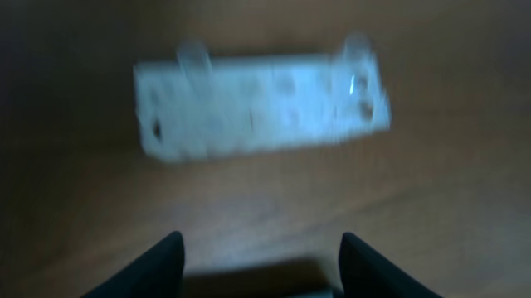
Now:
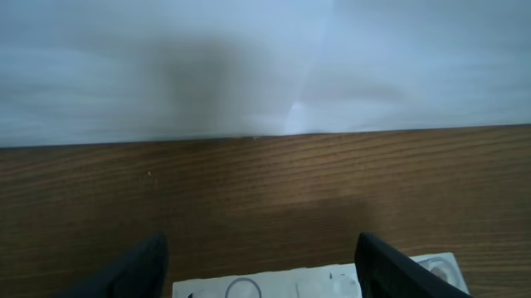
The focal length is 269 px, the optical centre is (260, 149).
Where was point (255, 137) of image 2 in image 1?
out of view
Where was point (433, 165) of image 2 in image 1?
[385, 16]
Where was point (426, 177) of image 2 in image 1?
[376, 26]
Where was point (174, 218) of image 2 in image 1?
[134, 53]
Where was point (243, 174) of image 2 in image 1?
[201, 12]
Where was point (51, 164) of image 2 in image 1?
out of view
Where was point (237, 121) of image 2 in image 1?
out of view
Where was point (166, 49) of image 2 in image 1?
out of view
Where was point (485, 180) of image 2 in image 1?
[428, 32]
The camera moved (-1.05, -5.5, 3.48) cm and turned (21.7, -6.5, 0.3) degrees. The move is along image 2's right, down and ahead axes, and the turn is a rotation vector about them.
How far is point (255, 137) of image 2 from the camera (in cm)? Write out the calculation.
In image 1: out of view, so can't triangulate
Estimated depth ≈ 30.7 cm
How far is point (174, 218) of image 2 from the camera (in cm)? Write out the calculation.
In image 1: (134, 53)
Lens distortion: small
With the camera's turn undone = (134, 53) rotated by (-21.7, 6.5, -0.3) degrees = (175, 161)
Shift in y = 161 − 218 = -57 px
Pixels from centre = 161 − 149 = 12 px
Depth = (focal length × move down − pixels from centre × move ahead) / shift = (269 × (-5.5) − 12 × 3.48) / (-57) = (-1479.5 − 41.76) / (-57) = -1521.26 / (-57) = 26.7 cm
